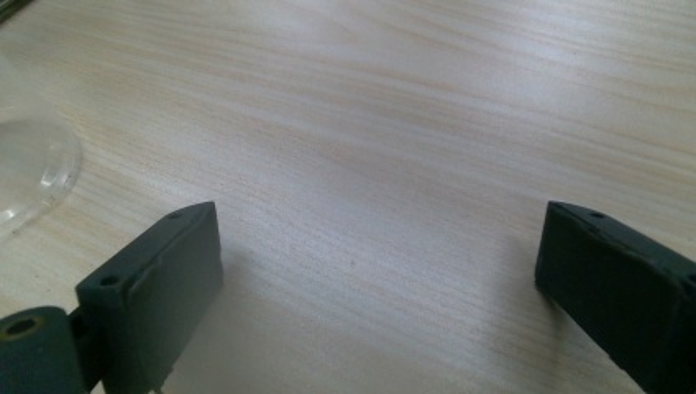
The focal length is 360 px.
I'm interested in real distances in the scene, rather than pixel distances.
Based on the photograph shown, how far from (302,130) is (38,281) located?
0.305 ft

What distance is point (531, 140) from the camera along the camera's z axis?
0.420 ft

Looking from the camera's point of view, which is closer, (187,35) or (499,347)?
(499,347)

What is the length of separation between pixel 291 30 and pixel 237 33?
0.077ft

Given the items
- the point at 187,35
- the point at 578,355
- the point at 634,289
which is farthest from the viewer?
the point at 187,35

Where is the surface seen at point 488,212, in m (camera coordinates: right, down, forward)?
(0.046, 0.005, 0.115)

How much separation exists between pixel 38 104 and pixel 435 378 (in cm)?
16.9

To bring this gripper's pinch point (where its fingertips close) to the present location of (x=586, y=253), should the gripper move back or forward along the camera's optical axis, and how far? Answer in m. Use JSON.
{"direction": "back", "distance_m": 0.040}

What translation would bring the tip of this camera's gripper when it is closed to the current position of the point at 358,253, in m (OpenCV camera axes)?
(-0.005, 0.011, -0.004)

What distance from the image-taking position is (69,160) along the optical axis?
0.402 ft

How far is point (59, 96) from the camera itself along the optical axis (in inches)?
5.42

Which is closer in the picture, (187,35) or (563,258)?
(563,258)

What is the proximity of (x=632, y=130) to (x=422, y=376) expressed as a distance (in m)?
0.117

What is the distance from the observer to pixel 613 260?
0.067 meters

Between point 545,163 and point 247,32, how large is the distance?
0.131 meters

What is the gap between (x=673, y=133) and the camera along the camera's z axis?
0.425ft

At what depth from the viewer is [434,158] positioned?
124 mm

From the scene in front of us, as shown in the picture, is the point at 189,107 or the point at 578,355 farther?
the point at 189,107

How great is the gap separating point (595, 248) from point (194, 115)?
0.426 ft

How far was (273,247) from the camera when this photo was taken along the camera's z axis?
0.359 feet

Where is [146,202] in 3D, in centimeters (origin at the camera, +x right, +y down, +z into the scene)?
(-6.6, 0.2, 11.6)

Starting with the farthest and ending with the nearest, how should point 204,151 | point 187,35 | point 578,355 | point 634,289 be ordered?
point 187,35 > point 204,151 > point 578,355 > point 634,289

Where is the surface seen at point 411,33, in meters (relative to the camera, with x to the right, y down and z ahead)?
(0.028, -0.070, 0.154)

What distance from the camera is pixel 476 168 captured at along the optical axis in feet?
0.402

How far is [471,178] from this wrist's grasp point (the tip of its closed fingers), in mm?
37

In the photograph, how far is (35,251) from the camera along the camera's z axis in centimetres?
10.9

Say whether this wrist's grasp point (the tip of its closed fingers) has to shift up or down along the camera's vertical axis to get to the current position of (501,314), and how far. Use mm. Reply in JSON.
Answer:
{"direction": "down", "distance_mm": 27}
